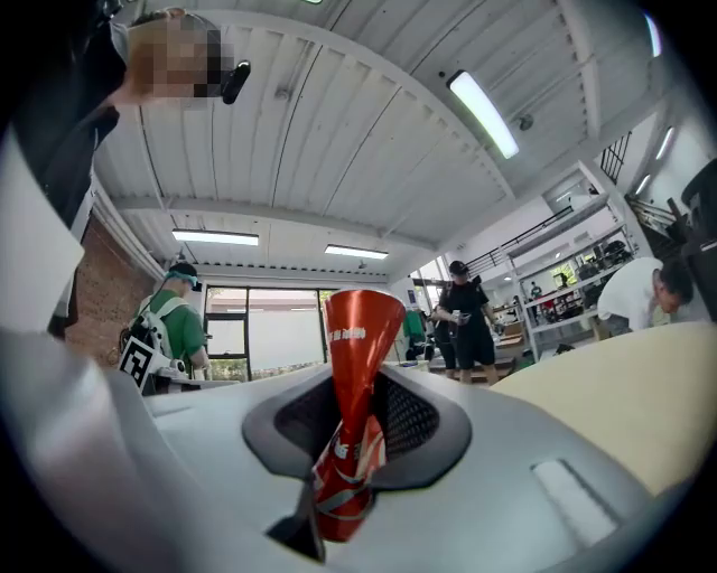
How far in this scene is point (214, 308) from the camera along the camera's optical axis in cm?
283.7

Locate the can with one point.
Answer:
[354,417]

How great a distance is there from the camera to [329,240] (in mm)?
2920

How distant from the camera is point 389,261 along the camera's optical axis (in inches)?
165.42

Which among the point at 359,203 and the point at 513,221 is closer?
the point at 359,203

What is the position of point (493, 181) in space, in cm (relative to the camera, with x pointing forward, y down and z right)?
(201.9, -155.3, 202.2)

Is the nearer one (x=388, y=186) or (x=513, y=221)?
(x=388, y=186)

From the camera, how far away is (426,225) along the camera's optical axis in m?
2.987

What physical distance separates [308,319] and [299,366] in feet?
3.586

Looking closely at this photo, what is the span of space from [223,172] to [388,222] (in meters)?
2.395

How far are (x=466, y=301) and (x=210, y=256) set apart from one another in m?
4.202

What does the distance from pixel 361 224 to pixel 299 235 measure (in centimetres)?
103.2

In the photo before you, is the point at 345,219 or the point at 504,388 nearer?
the point at 504,388

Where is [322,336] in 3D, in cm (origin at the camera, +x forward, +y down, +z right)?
(384.3, 131.5, -99.1)

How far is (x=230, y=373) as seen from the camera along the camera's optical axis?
2.581 metres

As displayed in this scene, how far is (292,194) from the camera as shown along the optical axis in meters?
1.850

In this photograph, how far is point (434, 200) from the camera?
236.8cm

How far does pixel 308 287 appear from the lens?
4065 mm
